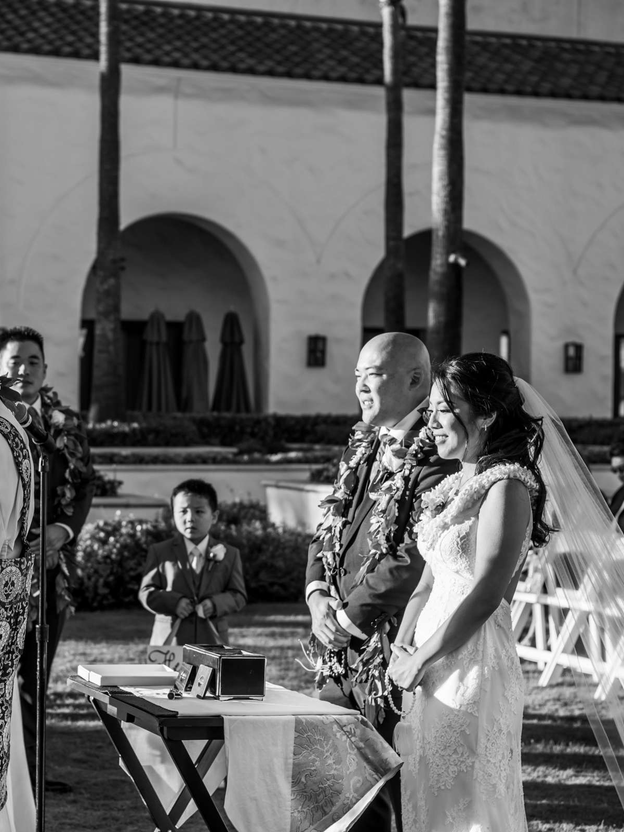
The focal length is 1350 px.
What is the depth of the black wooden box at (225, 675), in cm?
416.4
